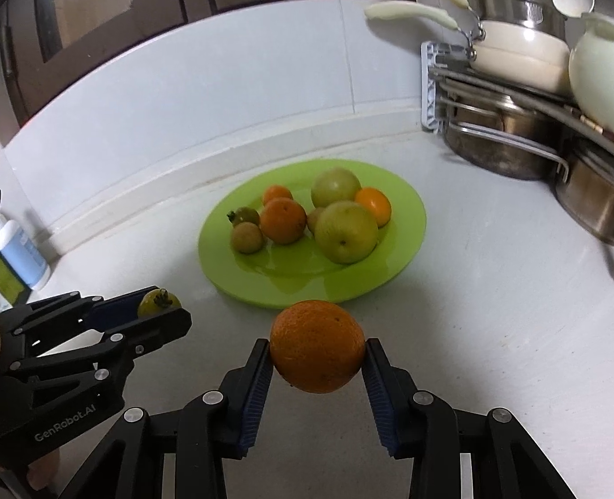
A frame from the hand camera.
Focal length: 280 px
Please report the distance between the lens and the point at (154, 245). Tell me briefly. 0.306m or so.
Please report the distance between the lens and the rack at (514, 94). Tell me briefly. 0.210m or so.
Please report the distance between the lens and the yellow-green tomato at (158, 302). Tell me briefly. 0.141m or so.
Please report the distance between the lens and the green plate at (407, 237). Tell me briefly. 0.216m or so.
Please report the distance between the lens and the point at (134, 431). Tell me briefly. 0.053m or so.
Please report the distance between the lens and the point at (520, 160). Tell me briefly. 0.268m or so.
